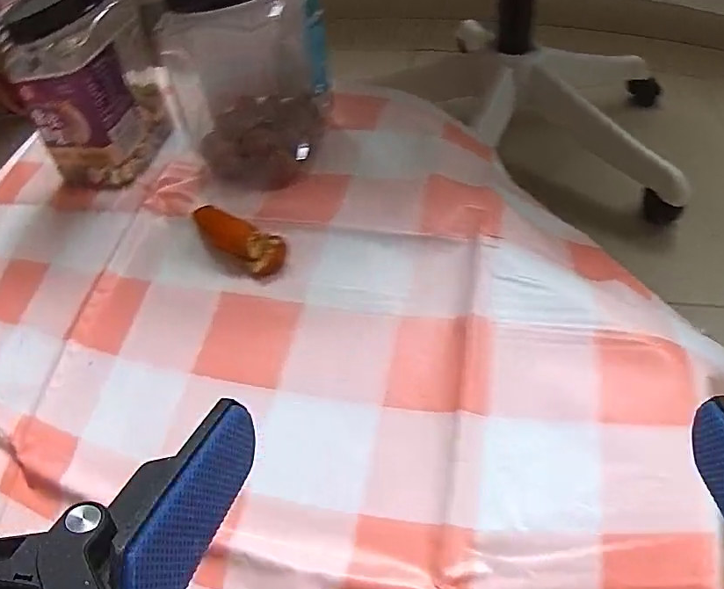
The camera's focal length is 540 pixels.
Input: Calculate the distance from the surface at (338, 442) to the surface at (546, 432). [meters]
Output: 0.102 meters
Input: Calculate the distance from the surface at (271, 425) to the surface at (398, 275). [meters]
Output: 0.114 meters
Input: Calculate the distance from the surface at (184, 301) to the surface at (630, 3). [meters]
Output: 1.121 meters
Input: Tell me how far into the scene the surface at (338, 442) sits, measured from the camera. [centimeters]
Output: 26.2 centimeters
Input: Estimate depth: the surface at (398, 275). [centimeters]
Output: 31.8 centimeters
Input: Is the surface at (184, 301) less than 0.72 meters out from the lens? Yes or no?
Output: yes
